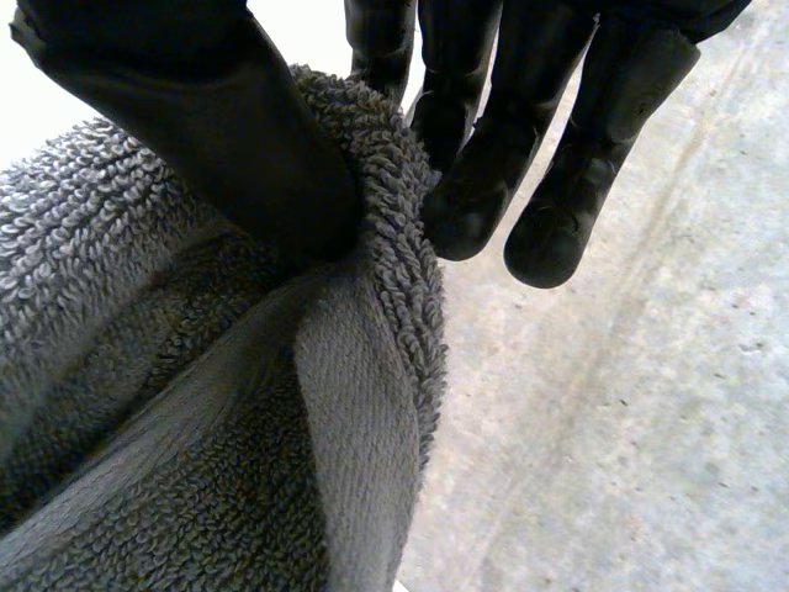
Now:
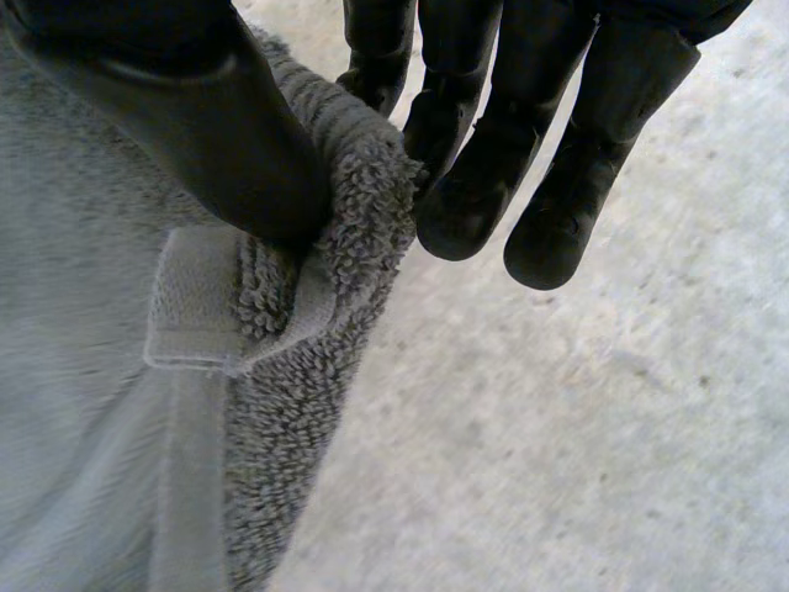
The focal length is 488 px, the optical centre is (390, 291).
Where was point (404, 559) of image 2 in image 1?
out of view
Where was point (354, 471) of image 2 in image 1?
[605, 515]
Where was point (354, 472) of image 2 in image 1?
[606, 516]
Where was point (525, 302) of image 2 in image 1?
[734, 350]
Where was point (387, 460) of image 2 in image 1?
[634, 504]
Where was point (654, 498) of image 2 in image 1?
out of view
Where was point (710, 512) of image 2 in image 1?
out of view
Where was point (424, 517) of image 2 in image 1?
[682, 553]
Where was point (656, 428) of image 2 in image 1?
out of view
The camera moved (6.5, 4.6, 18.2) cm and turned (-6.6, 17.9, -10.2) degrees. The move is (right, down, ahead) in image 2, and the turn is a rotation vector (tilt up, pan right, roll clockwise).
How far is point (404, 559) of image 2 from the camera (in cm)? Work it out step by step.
Match in image 1: out of view, so can't triangulate
Estimated depth ≈ 52.9 cm
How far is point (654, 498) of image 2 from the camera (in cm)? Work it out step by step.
Match in image 1: out of view, so can't triangulate
Estimated depth ≈ 50.0 cm
